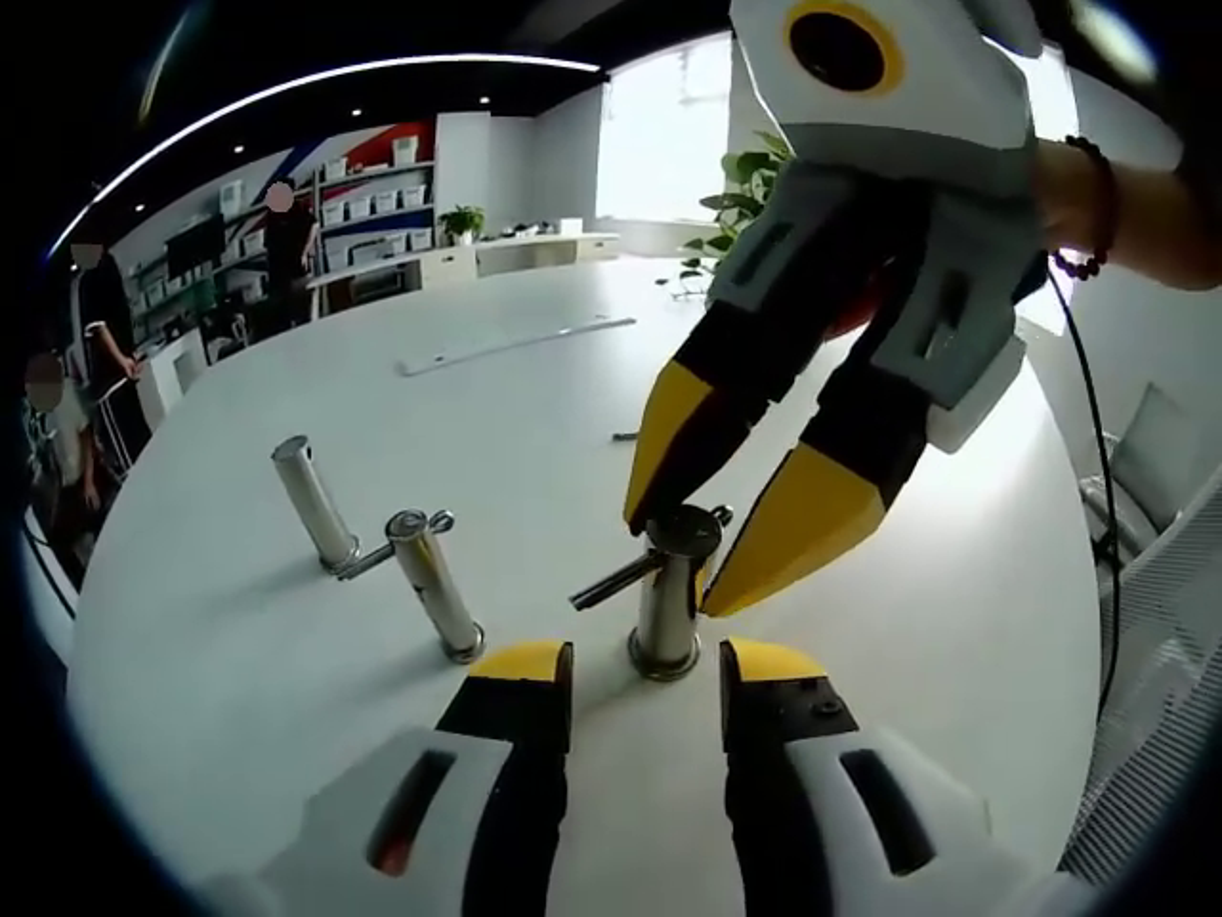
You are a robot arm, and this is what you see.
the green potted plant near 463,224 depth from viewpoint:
100 inches
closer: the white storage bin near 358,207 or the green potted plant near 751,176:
the green potted plant
